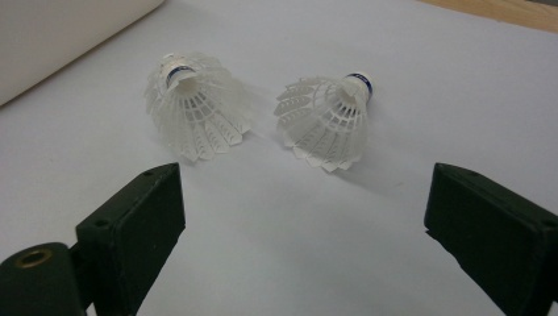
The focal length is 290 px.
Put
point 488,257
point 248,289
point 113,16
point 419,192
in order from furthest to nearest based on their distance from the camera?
point 113,16
point 419,192
point 248,289
point 488,257

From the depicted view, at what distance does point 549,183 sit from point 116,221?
234 millimetres

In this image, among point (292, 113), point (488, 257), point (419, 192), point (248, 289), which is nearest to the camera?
point (488, 257)

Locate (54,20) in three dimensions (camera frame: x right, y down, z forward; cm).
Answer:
(-19.3, -11.8, 24.5)

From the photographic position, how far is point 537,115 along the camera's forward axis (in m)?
0.208

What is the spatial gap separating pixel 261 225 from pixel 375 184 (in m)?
0.078

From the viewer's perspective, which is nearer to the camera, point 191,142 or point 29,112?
point 191,142

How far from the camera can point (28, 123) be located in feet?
0.776

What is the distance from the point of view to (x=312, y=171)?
7.62 inches

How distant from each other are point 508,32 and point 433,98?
0.402 ft

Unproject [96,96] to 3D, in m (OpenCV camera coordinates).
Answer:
(-0.160, -0.054, 0.250)

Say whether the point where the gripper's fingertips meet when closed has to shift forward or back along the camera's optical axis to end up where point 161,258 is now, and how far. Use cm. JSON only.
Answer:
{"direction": "back", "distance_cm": 3.3}

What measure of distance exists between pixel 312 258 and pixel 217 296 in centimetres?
5.5

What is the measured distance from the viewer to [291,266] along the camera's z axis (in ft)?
0.523

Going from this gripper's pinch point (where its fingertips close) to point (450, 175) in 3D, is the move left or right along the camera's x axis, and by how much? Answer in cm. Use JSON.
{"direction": "right", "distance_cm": 4.3}

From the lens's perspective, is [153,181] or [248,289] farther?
[248,289]

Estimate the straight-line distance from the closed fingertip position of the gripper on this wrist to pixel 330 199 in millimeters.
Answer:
76

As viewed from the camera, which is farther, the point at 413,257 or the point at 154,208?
the point at 413,257

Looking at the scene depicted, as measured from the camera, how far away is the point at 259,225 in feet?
0.572

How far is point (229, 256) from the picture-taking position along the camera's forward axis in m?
0.165

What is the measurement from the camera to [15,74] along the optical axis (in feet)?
0.790

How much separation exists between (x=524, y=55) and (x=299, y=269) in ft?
0.866

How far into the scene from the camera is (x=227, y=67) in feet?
0.855

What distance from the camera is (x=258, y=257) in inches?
6.45

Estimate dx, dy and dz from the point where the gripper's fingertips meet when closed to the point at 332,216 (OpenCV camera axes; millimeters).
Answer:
(24, 29, 62)

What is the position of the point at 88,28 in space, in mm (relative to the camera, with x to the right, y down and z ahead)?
(-181, -123, 271)

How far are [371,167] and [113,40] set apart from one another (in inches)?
11.41
